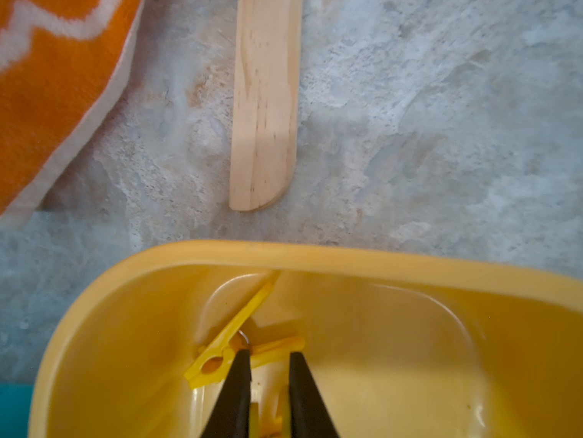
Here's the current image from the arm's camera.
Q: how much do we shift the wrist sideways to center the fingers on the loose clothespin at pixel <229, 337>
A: Left 0.023 m
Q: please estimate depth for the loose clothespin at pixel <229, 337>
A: 0.116 m
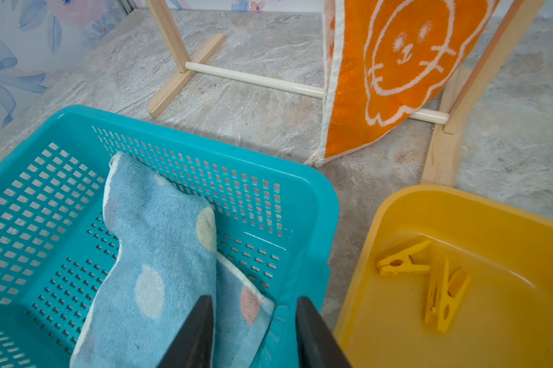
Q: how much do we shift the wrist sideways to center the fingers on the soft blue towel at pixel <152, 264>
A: Left 0.097 m
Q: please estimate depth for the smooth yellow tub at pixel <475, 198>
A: 0.199 m
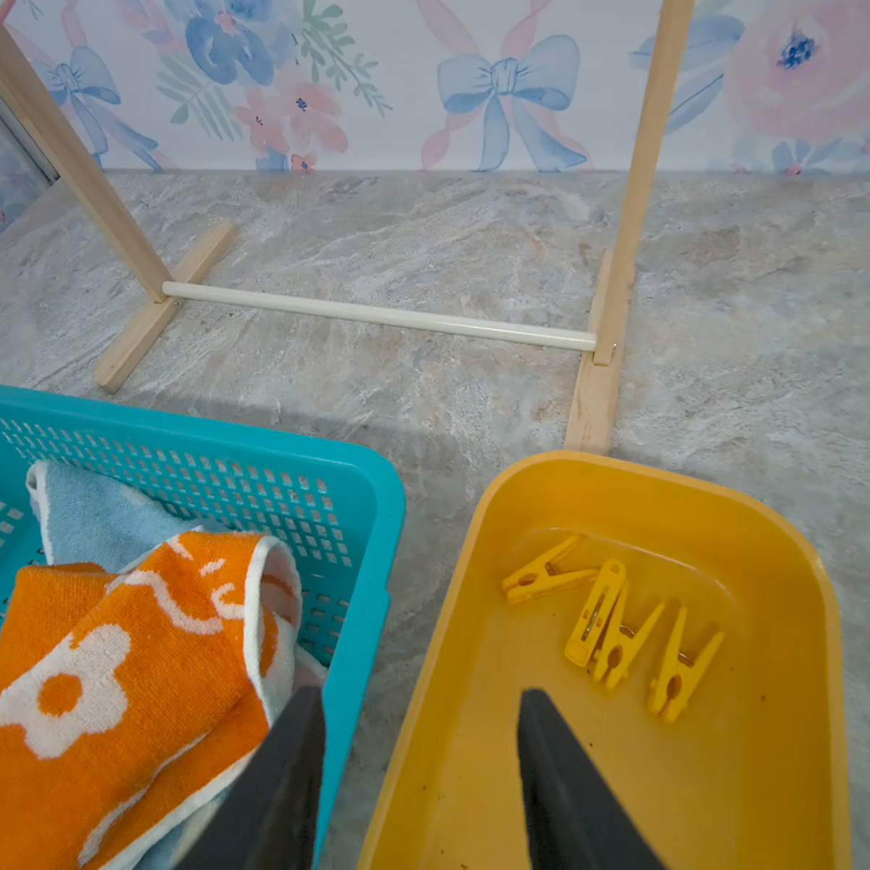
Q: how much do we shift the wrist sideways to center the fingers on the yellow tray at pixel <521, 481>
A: Right 0.049 m
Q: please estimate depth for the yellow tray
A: 0.282 m
